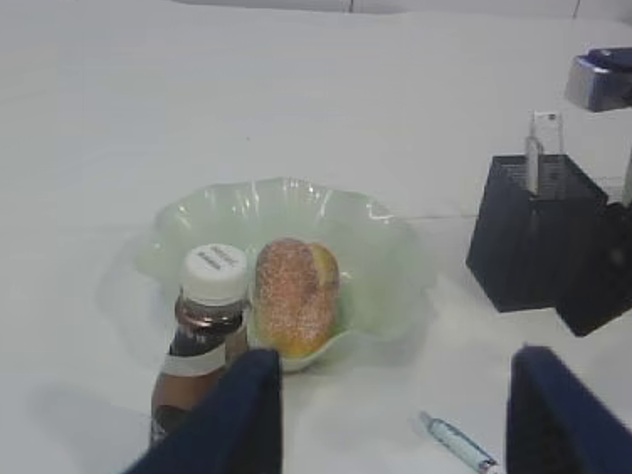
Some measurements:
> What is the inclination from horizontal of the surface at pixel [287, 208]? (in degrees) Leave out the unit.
43
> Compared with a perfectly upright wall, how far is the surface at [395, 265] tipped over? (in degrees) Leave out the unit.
39
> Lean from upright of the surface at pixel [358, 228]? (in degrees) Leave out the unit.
40
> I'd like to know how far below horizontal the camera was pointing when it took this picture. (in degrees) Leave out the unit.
34
